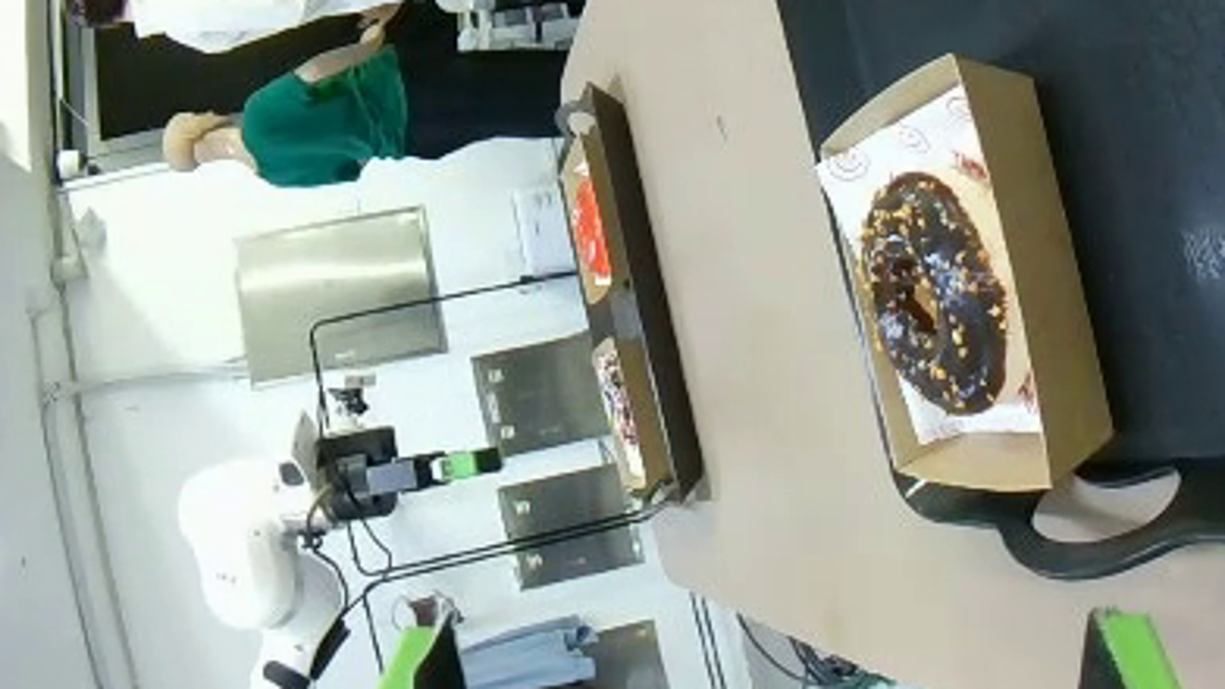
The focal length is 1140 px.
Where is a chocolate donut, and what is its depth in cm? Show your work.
Location: (938, 289)
Edge pixels: (898, 180), (976, 412)
Apparent size = sqrt((976 - 898)**2 + (412 - 180)**2) = 245 px
True size ~ 9.0 cm
Distance from the camera = focal length * true size / apparent size = 1140 * 9.0 / 245 = 41.9 cm
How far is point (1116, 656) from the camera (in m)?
0.113
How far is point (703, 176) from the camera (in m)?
0.799
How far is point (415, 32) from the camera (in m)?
2.947
